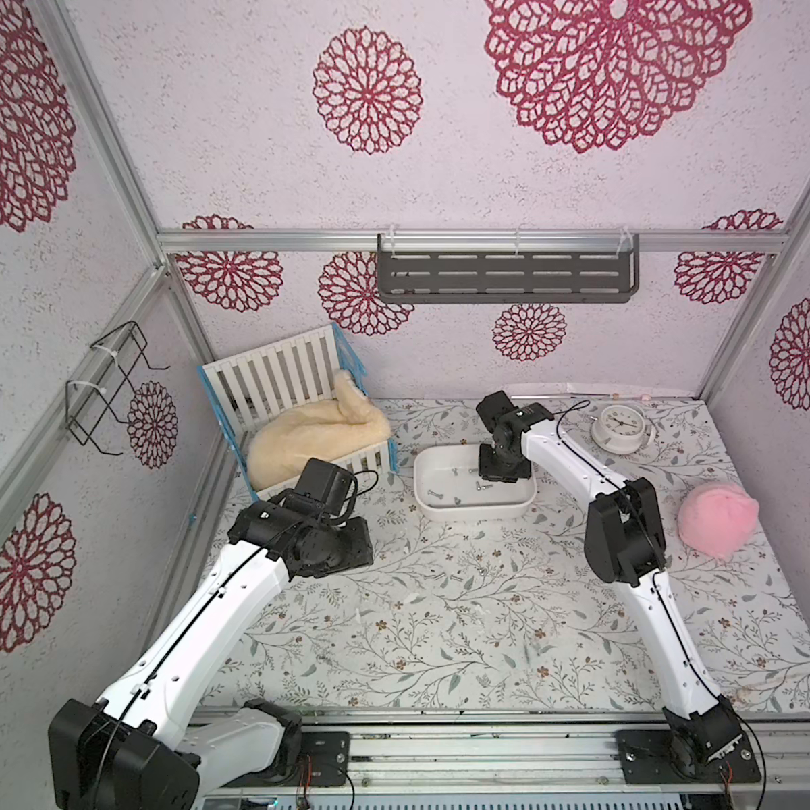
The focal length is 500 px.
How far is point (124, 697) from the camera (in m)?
0.41
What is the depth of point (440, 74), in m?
0.77
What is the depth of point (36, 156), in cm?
68.8
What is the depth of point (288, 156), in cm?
85.6
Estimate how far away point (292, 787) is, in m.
0.72
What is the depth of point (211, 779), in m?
0.52
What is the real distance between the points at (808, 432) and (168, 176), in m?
1.24
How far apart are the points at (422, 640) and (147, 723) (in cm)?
52.9
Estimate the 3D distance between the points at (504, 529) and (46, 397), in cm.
78.4
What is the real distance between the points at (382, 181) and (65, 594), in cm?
84.0
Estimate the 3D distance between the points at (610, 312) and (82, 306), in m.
0.99
